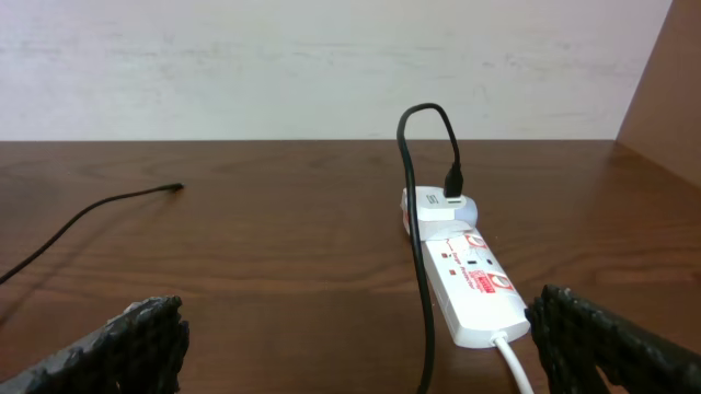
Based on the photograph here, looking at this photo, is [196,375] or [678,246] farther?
[678,246]

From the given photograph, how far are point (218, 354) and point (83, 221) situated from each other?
0.26m

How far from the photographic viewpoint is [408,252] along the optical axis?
373 mm

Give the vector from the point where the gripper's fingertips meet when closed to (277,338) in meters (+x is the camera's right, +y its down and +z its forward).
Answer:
(-0.055, 0.078, 0.186)

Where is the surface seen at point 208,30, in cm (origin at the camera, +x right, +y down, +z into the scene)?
(-20.1, -24.1, 51.4)

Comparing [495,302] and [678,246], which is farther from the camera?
[678,246]

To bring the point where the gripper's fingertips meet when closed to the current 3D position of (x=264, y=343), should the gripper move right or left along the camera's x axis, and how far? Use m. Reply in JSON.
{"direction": "left", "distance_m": 0.064}

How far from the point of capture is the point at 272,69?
54.9cm

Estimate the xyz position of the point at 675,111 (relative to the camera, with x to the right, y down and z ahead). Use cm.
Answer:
(50.5, -13.0, 54.3)

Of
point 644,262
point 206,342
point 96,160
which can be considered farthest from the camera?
point 96,160

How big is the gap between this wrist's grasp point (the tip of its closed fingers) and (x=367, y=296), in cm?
23.4

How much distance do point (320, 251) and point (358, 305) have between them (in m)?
0.08

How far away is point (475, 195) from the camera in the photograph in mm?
474

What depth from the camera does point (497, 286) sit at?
0.30 metres

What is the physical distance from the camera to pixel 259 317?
0.30 m

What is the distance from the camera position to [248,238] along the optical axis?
0.39m

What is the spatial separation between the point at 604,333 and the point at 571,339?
0.49 inches

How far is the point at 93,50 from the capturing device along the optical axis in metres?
0.52

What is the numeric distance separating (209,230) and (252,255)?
6.9 centimetres

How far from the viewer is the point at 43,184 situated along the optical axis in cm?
46.5

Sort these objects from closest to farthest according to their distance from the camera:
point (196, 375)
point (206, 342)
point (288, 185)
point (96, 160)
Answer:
point (196, 375)
point (206, 342)
point (288, 185)
point (96, 160)

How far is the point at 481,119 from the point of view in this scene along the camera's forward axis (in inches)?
24.39

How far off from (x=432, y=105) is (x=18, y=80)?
25.16 inches

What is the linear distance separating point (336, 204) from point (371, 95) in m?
0.23

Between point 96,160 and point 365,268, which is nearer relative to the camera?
point 365,268

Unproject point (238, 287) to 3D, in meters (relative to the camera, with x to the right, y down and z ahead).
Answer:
(-0.099, 0.084, 0.324)

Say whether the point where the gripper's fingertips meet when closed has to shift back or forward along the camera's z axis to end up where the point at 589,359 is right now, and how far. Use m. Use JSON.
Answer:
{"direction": "back", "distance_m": 0.021}
